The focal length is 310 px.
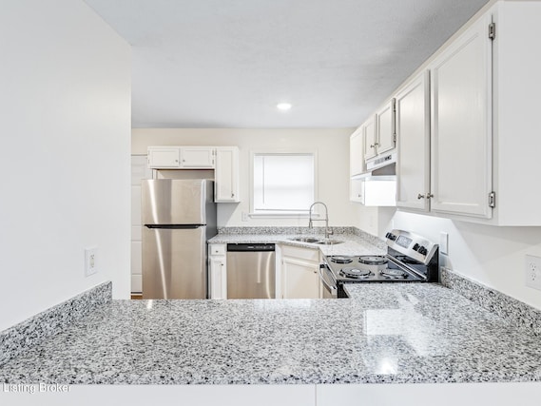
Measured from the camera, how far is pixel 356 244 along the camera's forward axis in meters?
3.40

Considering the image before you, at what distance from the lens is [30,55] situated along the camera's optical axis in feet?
3.54

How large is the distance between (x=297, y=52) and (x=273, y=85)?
0.58 m

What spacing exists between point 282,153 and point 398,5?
9.13 ft

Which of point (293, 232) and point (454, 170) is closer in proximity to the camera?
point (454, 170)

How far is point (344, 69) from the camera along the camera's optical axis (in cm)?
224

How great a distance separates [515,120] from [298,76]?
164cm

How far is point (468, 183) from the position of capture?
3.71 ft

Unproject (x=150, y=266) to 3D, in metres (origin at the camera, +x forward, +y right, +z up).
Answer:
(3.48, -1.34, -0.71)

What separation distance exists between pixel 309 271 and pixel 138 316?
2.24m

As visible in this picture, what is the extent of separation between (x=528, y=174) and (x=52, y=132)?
1650mm

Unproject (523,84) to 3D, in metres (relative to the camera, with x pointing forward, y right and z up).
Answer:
(0.97, 0.78, 0.37)

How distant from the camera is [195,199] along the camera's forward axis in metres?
3.46

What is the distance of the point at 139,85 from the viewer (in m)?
2.52

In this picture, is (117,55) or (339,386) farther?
(117,55)

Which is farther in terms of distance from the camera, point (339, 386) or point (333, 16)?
point (333, 16)

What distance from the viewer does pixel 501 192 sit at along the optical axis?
0.98m

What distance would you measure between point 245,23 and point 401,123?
3.28ft

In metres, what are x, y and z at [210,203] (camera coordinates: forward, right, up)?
(3.78, -0.72, -0.01)

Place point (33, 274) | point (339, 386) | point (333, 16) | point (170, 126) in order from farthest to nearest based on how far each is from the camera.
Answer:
point (170, 126) → point (333, 16) → point (33, 274) → point (339, 386)

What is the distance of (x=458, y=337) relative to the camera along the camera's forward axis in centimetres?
113

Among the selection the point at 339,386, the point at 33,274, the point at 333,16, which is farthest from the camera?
the point at 333,16

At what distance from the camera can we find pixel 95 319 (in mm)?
1301
